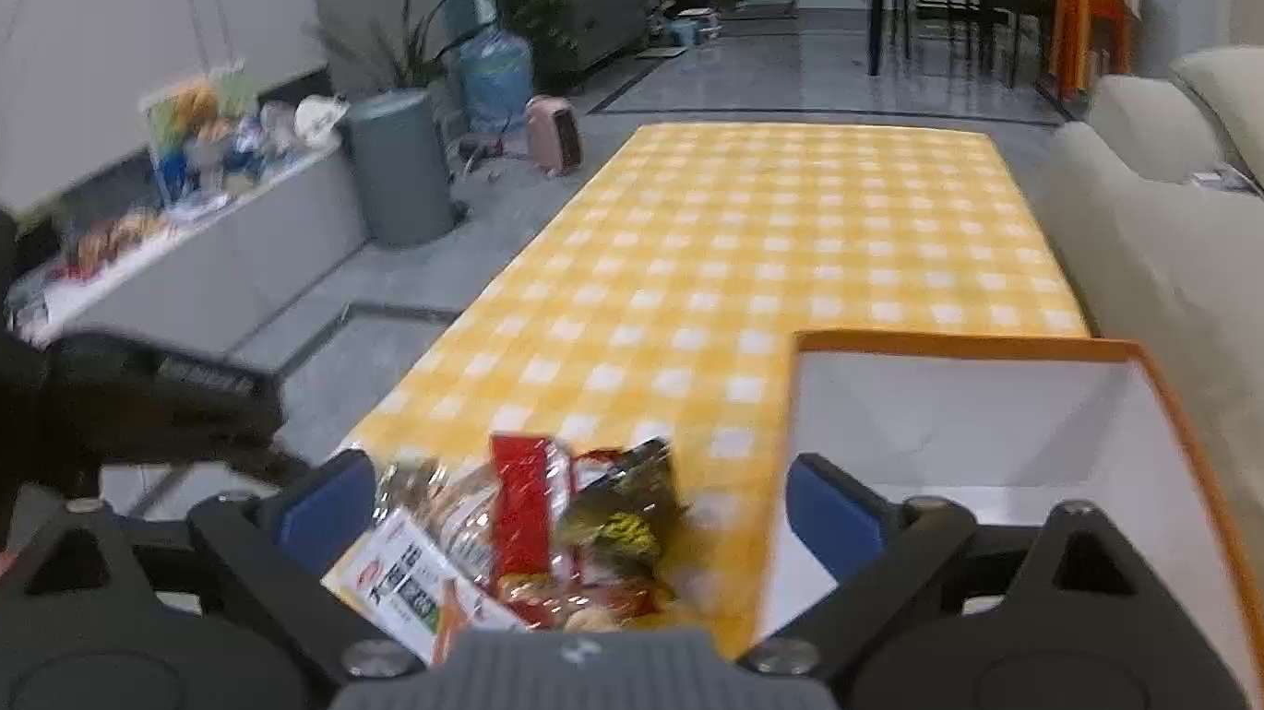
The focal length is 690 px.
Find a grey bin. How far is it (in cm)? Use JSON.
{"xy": [395, 142], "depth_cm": 171.8}
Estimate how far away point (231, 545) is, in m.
0.072
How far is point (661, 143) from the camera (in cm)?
103.3
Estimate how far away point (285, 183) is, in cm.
159.4
